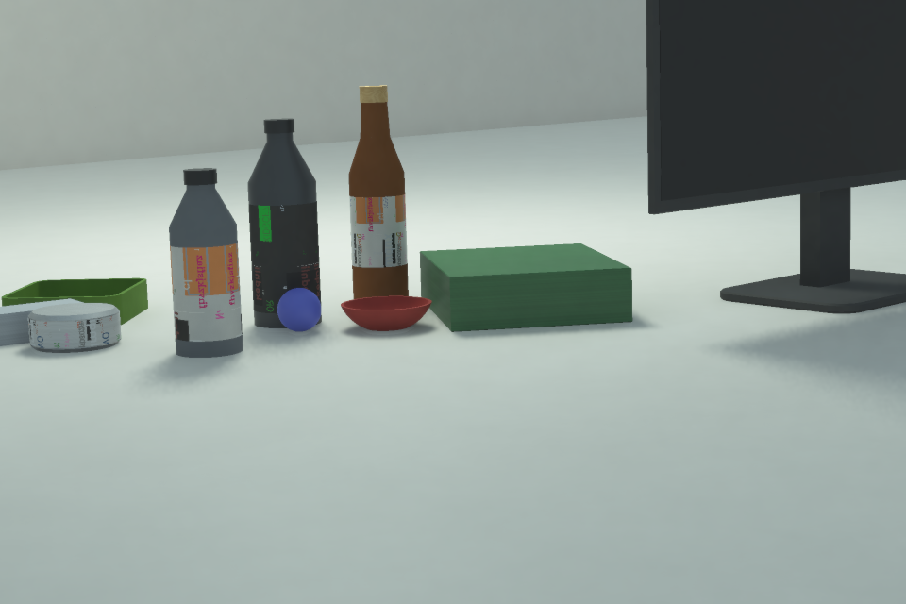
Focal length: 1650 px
Operator: Tell me whether the spot at pixel (x=864, y=194) is closer to the camera than the spot at pixel (x=771, y=256). (yes/no)
Robot: no
Operator: ok so the spot at pixel (x=575, y=94) and the spot at pixel (x=212, y=252), which one is further away from the camera in this shot
Robot: spot at pixel (x=575, y=94)
Operator: What's the camera's distance to the ball at (x=299, y=310)? (in m) Just the number.
Robot: 1.58
Operator: So how far is the bottle at (x=281, y=224) from the spot at pixel (x=289, y=267)? (in m) Just the number.
Robot: 0.04
Operator: depth of the spot at pixel (x=696, y=261)
(in m) Just the number.
Robot: 2.02
Operator: Camera-to-bottle at (x=281, y=224) range? (in m) Just the number.
Robot: 1.61
Operator: Find the distance between the spot at pixel (x=657, y=486) and the camera. (in m) Just the number.
Robot: 1.01
Operator: Measure the straight-line distance from the ball at (x=299, y=310) to the spot at pixel (x=696, y=261). (in m) Just the number.
Robot: 0.63
